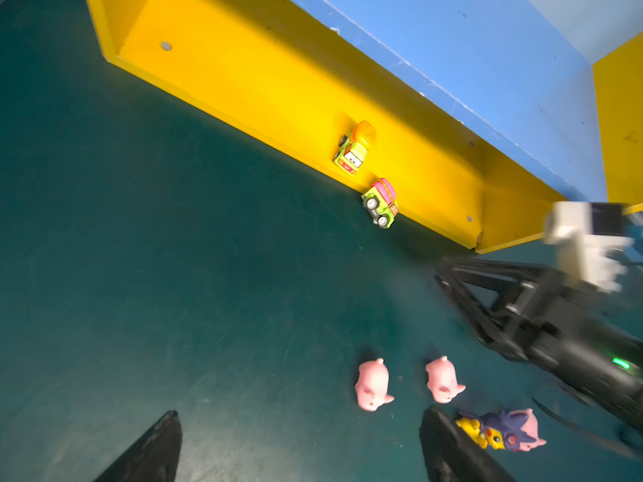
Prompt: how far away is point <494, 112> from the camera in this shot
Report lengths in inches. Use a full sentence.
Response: Looking through the camera, point <494, 112> is about 9.8 in away.

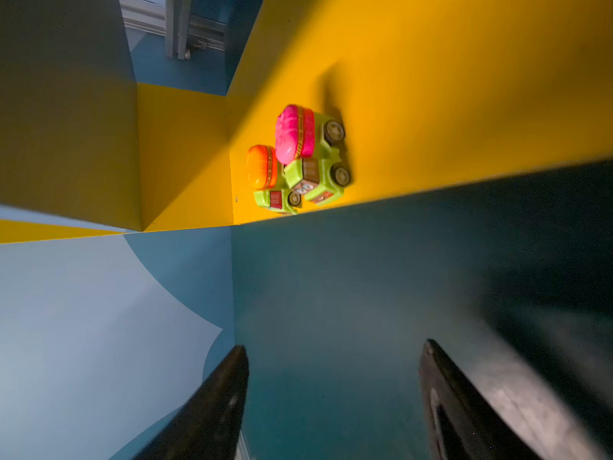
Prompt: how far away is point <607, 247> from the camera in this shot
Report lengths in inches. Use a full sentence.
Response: Looking through the camera, point <607, 247> is about 2.4 in away.

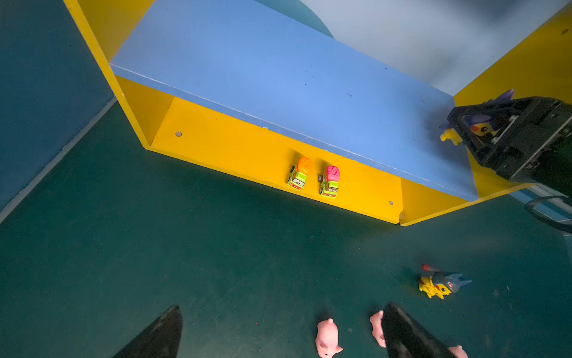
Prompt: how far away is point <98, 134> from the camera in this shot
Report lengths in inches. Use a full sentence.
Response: Looking through the camera, point <98, 134> is about 12.1 in away.

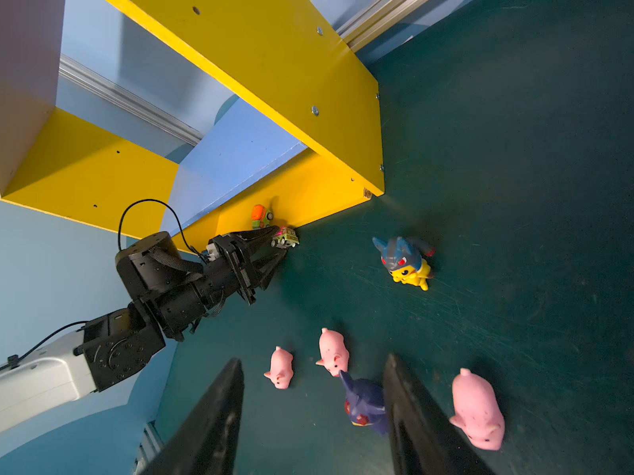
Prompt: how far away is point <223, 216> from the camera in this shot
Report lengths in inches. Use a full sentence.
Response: Looking through the camera, point <223, 216> is about 27.0 in away.

